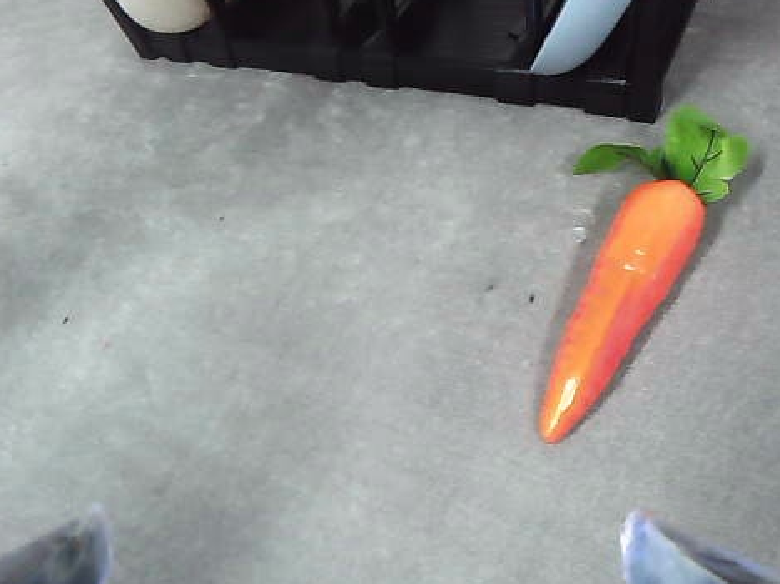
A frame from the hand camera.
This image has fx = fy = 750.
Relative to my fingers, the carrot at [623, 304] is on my right.
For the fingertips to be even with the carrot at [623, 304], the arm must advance 230 mm.
